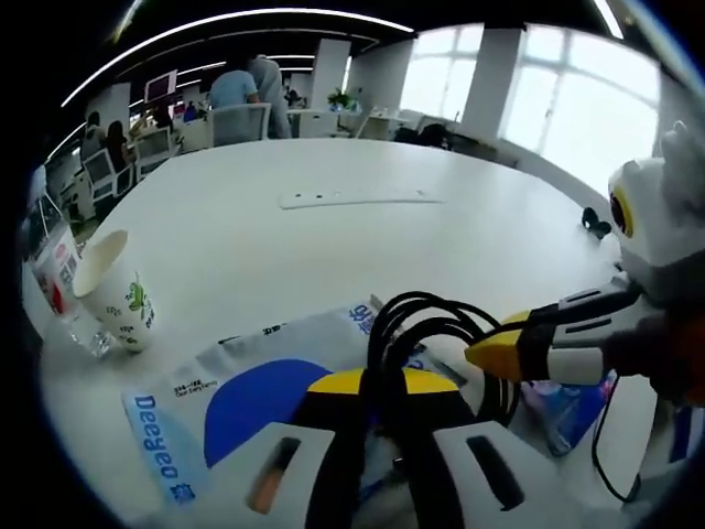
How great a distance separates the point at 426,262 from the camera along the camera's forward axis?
263 millimetres

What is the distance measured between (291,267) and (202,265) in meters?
0.10

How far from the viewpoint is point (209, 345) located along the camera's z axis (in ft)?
0.46

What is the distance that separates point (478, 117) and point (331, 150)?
2688 mm

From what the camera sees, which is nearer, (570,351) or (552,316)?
(570,351)

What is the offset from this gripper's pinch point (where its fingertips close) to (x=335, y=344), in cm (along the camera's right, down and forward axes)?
(-2.5, -0.1, 3.1)

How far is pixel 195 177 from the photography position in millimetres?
380

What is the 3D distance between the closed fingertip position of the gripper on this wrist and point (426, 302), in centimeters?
6.0

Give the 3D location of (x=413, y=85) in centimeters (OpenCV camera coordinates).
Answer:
(66.7, -327.6, 308.8)

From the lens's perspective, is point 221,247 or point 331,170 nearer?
point 221,247

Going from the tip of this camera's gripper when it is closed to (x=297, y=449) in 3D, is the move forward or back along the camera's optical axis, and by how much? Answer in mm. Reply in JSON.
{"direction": "back", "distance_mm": 73}

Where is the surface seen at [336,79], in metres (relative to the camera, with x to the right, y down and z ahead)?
(-0.877, -4.331, 3.880)

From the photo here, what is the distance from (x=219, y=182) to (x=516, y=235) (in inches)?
23.02

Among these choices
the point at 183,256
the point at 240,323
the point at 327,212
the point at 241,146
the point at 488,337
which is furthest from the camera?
the point at 241,146

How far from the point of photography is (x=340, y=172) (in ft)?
1.50

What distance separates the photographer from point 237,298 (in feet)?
0.59

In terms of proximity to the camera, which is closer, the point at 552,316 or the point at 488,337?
the point at 552,316

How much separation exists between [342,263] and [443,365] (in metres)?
0.14

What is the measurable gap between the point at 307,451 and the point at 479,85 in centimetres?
340.0

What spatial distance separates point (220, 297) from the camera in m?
0.18

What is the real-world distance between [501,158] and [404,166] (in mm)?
2064

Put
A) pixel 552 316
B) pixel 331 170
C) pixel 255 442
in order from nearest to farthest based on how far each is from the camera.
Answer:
1. pixel 255 442
2. pixel 552 316
3. pixel 331 170

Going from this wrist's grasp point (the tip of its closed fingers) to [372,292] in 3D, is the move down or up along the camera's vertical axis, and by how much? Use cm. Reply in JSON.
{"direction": "up", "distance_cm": 3.2}

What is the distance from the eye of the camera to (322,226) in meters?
0.28

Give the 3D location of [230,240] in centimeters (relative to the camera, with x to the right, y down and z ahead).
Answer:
(-17.1, -3.8, 23.7)

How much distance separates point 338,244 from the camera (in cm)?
26.3

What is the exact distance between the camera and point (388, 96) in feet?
12.05
